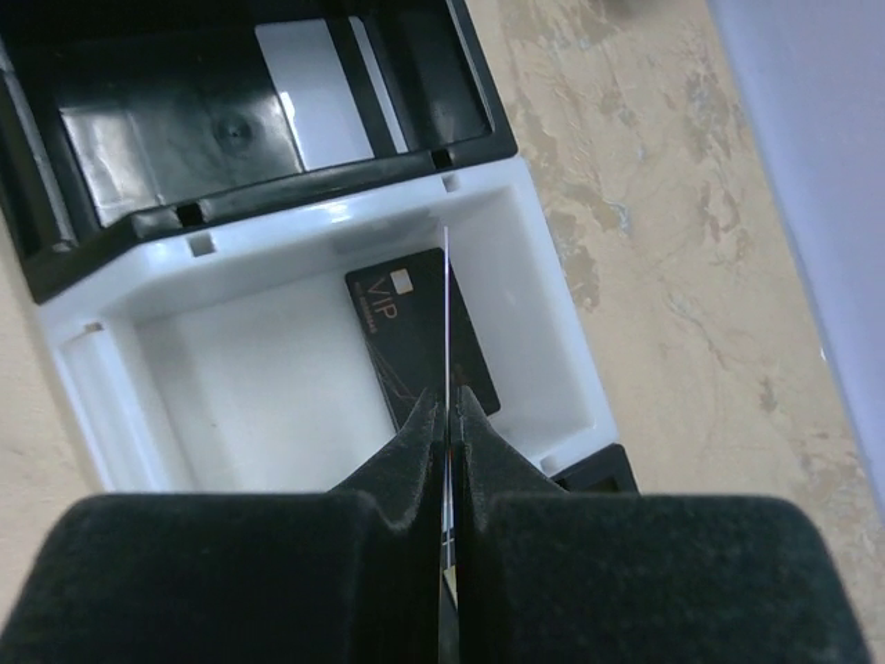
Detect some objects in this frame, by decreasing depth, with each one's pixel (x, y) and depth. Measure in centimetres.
- black VIP card: [398, 303]; 26.1 cm
- white plastic box: [234, 356]; 23.6 cm

